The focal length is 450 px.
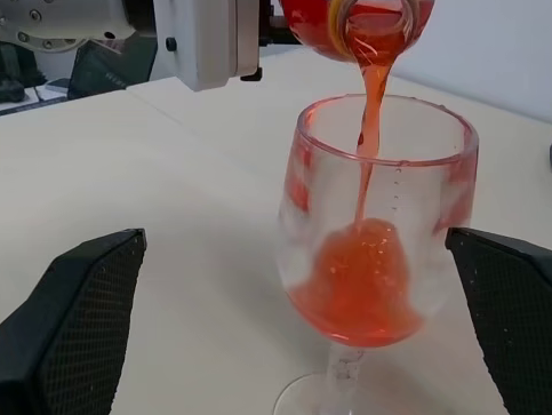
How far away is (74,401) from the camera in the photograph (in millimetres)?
64

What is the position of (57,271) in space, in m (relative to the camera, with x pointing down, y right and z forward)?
(0.010, -0.035, 0.071)

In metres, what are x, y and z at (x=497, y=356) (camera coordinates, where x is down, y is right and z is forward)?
(0.028, 0.041, 0.086)

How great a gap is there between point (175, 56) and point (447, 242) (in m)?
0.143

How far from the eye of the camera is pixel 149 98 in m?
0.654

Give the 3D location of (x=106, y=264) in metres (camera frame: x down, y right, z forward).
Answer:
(0.010, -0.029, 0.077)

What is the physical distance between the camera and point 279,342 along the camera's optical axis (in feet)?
0.960

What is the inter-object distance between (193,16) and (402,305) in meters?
0.138

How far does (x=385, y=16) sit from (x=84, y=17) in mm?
147

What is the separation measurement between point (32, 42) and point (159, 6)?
0.082 m

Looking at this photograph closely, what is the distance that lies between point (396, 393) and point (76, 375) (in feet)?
0.776

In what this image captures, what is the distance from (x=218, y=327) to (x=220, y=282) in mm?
42

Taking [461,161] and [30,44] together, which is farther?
[30,44]

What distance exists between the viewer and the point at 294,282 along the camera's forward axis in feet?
0.613

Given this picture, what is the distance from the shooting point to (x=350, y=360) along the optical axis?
8.92 inches

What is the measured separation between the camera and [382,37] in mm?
164

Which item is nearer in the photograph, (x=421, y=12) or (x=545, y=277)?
(x=545, y=277)

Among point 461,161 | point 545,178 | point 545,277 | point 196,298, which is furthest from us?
point 545,178

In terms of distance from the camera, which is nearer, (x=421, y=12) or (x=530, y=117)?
(x=421, y=12)

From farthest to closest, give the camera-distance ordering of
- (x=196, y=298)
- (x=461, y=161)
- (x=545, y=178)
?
(x=545, y=178) > (x=196, y=298) > (x=461, y=161)

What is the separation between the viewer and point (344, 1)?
0.157 meters

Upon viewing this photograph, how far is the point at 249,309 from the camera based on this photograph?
0.315 metres

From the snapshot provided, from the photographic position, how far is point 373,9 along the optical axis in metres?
0.158
